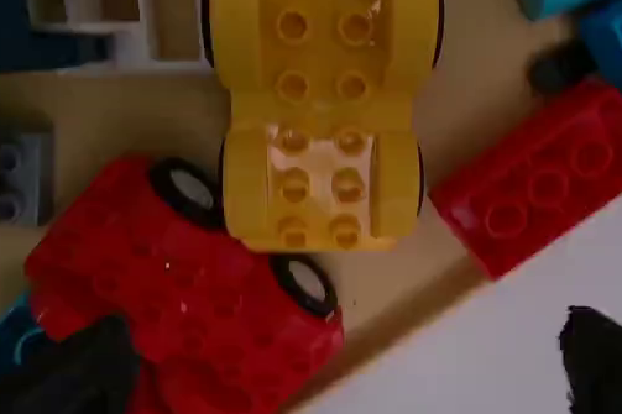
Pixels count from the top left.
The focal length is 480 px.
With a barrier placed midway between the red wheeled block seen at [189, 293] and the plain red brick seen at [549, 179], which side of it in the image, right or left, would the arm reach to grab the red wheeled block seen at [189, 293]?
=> left
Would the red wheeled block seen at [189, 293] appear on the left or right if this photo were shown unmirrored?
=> left
